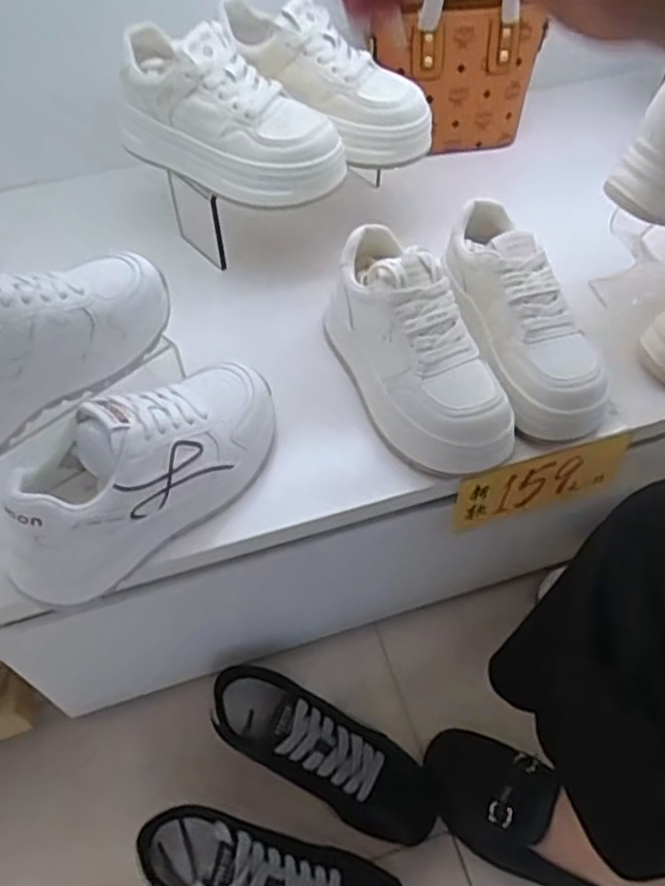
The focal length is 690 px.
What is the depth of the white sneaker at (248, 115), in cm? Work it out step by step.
Edge pixels: (122, 64), (347, 170)
Actual size across the line of sight: about 22.7 cm
Size in the image = sqrt((347 - 122)^2 + (170 - 64)^2) = 249 px
Depth = focal length * actual size / size in the image = 690 * 22.7 / 249 = 62.9 cm
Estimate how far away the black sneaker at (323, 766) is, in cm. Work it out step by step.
Edge pixels: (216, 680), (434, 825)
Actual size across the line of sight: about 25.1 cm
Size in the image = sqrt((434 - 216)^2 + (825 - 680)^2) = 262 px
Depth = focal length * actual size / size in the image = 690 * 25.1 / 262 = 66.1 cm
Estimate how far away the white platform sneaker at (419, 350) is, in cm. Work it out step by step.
Edge pixels: (351, 231), (475, 473)
Actual size across the line of sight: about 22.7 cm
Size in the image = sqrt((475 - 351)^2 + (473 - 231)^2) = 272 px
Depth = focal length * actual size / size in the image = 690 * 22.7 / 272 = 57.6 cm
